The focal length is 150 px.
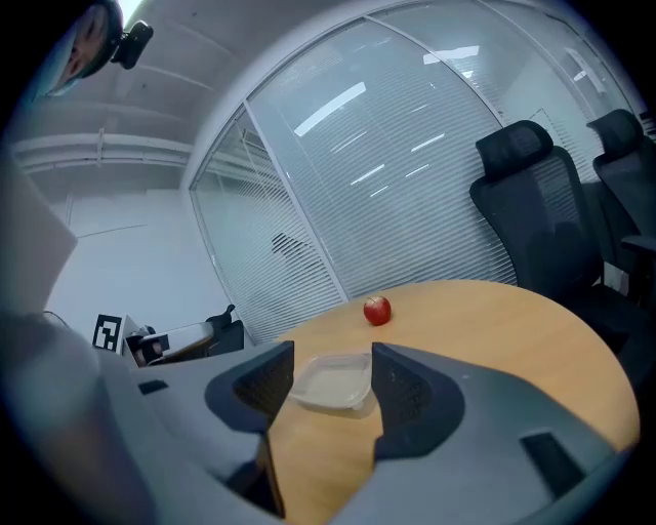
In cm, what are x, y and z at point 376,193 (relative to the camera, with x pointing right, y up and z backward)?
(21.6, 31.8, -65.0)

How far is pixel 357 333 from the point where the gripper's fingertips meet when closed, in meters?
0.386

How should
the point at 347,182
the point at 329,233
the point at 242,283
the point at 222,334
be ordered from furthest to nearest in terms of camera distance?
the point at 242,283
the point at 222,334
the point at 329,233
the point at 347,182

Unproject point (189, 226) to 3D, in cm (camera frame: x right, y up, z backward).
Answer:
(-143.0, 38.3, -124.1)

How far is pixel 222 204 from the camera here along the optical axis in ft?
3.649

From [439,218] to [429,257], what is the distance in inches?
6.87

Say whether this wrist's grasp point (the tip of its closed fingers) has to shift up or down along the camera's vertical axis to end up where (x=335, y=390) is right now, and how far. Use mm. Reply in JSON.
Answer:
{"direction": "down", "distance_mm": 185}

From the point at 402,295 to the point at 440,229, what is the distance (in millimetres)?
339

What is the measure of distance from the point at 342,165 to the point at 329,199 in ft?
0.589

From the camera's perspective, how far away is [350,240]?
29.61 inches

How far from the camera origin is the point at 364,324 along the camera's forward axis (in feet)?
1.577

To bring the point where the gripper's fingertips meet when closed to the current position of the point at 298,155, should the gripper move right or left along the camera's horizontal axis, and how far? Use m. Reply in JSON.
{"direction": "left", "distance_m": 0.161}

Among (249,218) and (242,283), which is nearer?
(249,218)

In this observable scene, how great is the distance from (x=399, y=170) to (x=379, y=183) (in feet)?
0.337

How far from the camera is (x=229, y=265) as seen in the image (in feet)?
4.033

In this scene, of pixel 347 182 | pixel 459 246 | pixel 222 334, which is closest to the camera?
pixel 459 246

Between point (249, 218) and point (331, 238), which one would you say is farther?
point (249, 218)

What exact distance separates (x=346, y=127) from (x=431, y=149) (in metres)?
0.410

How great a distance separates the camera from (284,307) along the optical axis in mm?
1036

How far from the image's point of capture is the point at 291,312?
1.019 meters

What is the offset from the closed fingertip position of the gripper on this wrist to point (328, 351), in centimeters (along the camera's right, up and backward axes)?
(0.6, -20.5, -31.3)

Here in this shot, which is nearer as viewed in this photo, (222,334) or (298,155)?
(298,155)

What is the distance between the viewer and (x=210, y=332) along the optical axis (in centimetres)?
16.9

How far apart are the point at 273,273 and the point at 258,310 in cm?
41.1

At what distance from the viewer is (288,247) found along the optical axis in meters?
0.906

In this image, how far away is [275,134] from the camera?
77.3cm

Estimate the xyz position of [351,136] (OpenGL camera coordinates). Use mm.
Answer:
(107, 614, -624)
